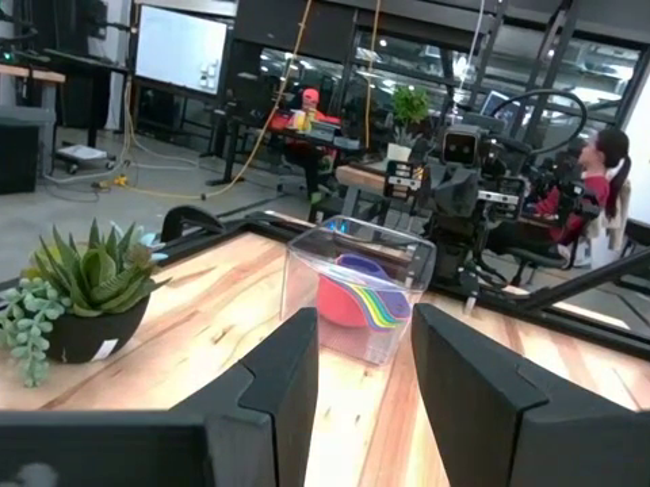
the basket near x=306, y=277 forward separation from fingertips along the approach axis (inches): 13.6
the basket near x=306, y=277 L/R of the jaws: left
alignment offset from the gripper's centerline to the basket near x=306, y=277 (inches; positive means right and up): (-1.2, -5.5)
